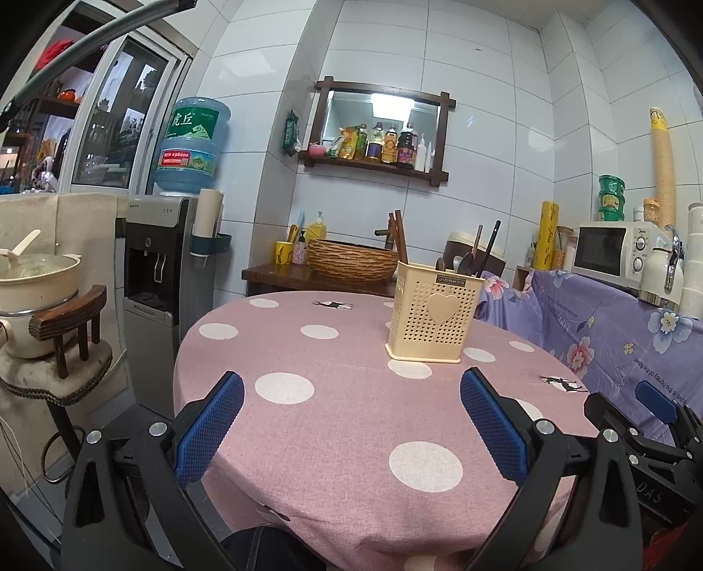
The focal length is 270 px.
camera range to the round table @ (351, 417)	10.7in
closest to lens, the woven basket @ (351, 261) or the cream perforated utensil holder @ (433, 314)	the cream perforated utensil holder
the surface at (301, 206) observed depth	54.0in
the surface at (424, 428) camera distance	10.3in
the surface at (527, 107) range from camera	43.3in
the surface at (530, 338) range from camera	35.4in
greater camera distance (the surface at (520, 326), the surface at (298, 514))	the surface at (520, 326)
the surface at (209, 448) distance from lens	2.9in
